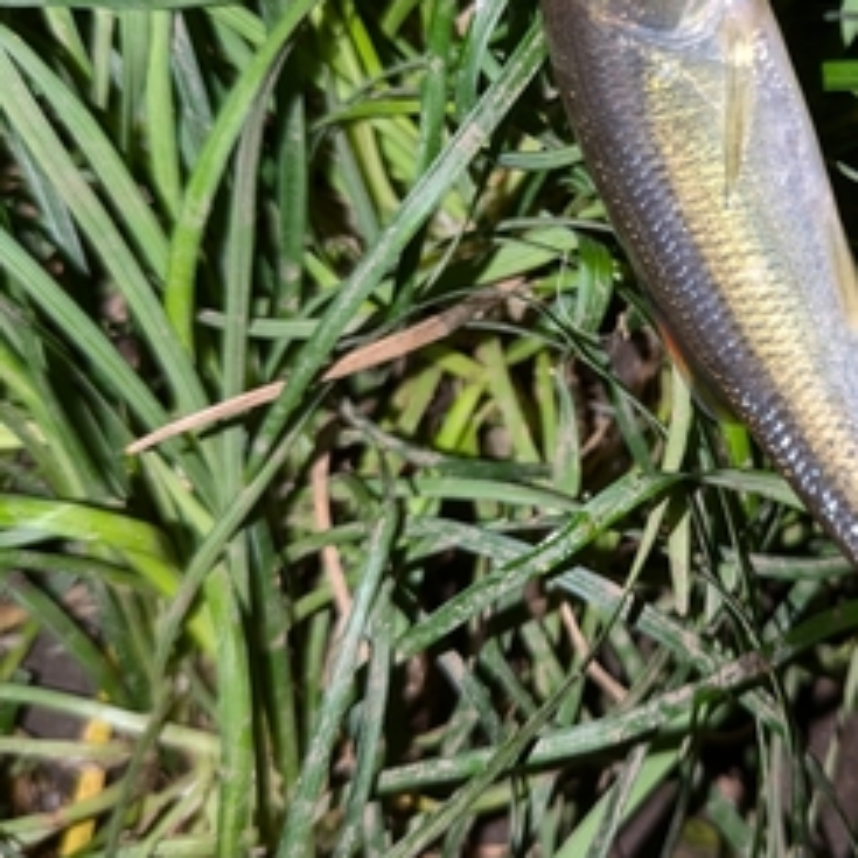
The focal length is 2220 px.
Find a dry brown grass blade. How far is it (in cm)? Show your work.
Position in the image: (337, 365)
Opposite edges: (124, 450), (520, 285)
Apparent size = sqrt((520 - 124)^2 + (450 - 285)^2) = 429 px
Actual size: about 5.3 cm
Depth = focal length * actual size / apparent size = 2220 * 5.3 / 429 = 27.4 cm
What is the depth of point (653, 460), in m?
0.28
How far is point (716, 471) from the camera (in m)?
0.28
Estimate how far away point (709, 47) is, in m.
0.24
